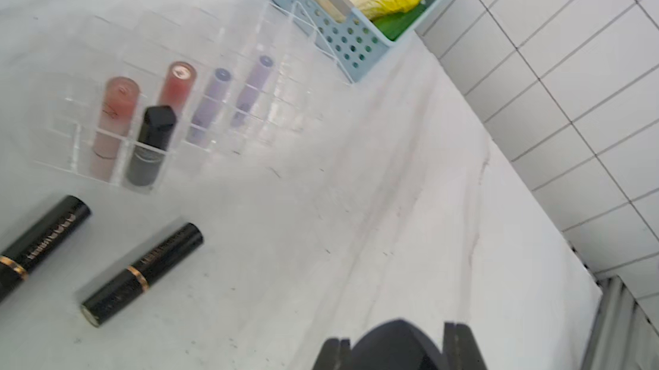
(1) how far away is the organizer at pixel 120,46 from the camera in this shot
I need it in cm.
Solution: 35.5 cm
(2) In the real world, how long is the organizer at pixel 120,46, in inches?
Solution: 12.2 in
